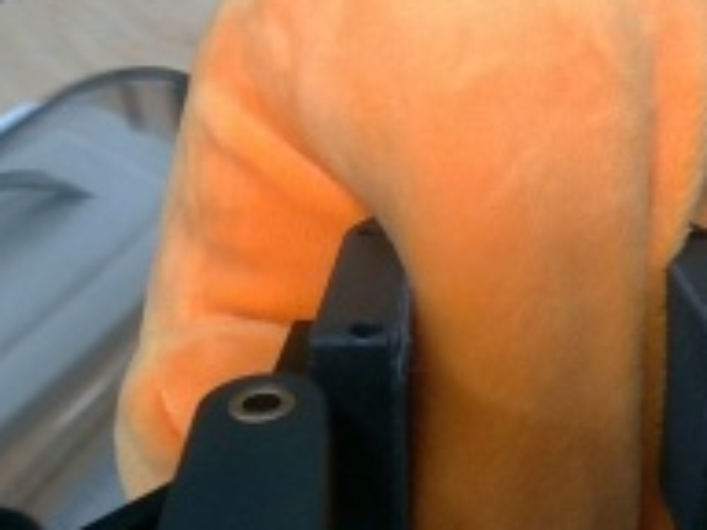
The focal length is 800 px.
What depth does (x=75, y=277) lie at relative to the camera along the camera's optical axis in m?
0.424

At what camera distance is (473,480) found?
82 millimetres

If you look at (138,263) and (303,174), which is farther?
(138,263)

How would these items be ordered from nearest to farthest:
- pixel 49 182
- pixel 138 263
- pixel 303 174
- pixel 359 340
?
1. pixel 359 340
2. pixel 303 174
3. pixel 138 263
4. pixel 49 182

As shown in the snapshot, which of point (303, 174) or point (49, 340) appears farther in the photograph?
point (49, 340)

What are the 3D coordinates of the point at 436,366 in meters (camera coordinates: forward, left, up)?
(0.082, -0.009, -0.010)

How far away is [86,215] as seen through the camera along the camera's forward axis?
454mm

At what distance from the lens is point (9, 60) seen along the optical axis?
55.7cm

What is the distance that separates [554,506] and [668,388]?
0.017 m

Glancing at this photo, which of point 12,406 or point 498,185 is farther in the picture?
point 12,406

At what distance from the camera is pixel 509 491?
3.21 inches

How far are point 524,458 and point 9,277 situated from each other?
1.294 feet

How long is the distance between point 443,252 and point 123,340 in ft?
1.110

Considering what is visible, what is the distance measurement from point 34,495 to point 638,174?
32.6cm

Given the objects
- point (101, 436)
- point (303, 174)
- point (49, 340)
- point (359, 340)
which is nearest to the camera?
point (359, 340)

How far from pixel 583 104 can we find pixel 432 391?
0.033 metres

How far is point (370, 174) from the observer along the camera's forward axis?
0.084 metres

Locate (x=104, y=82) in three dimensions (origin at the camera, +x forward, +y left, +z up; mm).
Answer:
(316, 94, 70)

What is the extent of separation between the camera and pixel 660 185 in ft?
0.269

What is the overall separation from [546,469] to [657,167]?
3.4 centimetres

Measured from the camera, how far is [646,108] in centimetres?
7.9

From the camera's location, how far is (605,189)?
3.06 inches

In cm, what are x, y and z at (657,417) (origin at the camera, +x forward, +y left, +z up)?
(8.4, -3.3, -1.7)
